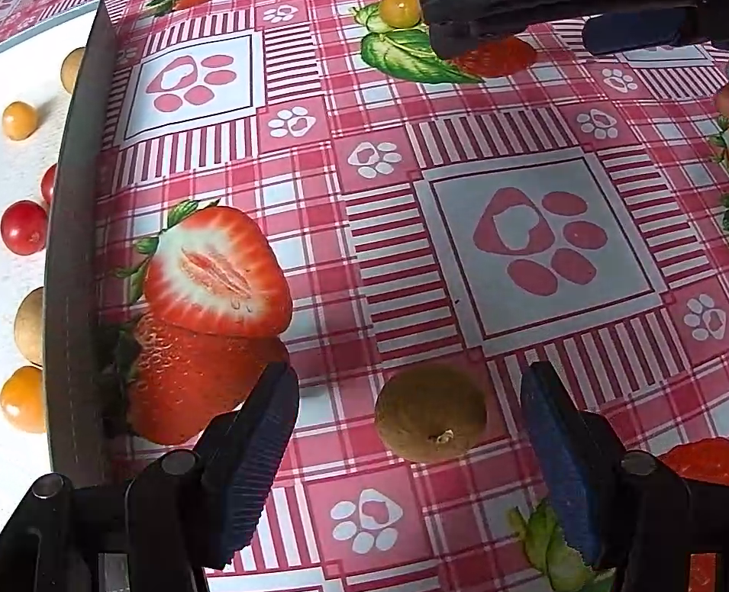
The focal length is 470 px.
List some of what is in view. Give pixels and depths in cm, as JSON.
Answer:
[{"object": "tray", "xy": [79, 223], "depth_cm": 14.9}]

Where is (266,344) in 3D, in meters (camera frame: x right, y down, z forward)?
(-0.031, 0.015, 0.144)

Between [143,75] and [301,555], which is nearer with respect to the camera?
[301,555]

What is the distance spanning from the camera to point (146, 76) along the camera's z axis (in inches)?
8.22

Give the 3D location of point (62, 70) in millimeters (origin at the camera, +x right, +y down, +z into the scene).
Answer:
(-162, -111, 189)

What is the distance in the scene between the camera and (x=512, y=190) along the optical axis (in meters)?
0.163

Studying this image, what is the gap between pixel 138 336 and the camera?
148mm

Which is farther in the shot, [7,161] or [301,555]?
[7,161]

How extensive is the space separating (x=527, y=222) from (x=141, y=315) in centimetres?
13.9

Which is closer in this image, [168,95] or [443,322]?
[443,322]

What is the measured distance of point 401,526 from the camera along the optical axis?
11.8 centimetres

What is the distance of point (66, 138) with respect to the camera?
144 millimetres

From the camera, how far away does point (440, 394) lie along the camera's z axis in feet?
0.361

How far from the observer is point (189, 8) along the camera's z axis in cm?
23.5

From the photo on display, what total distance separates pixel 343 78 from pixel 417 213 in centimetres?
8.1

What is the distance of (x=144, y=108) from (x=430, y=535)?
0.697ft

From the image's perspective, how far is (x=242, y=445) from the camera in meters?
0.086

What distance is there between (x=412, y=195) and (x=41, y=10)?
14.81 inches
